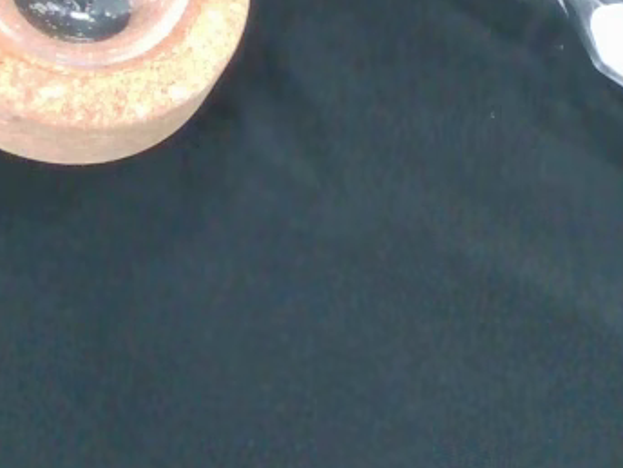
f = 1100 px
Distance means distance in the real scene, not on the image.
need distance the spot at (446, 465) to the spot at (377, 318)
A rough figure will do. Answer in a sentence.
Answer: Measured in 3D, the distance from the spot at (446, 465) to the spot at (377, 318) is 4cm.
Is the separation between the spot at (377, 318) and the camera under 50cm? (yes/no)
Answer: Yes.
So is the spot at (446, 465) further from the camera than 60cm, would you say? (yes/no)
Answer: No.
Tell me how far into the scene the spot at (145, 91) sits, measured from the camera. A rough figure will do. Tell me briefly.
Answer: The depth of the spot at (145, 91) is 25cm.
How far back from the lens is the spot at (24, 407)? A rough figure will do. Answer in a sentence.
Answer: Relative to the camera, the spot at (24, 407) sits at a depth of 25cm.
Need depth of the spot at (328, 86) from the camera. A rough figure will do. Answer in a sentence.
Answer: The range from the camera to the spot at (328, 86) is 30cm.
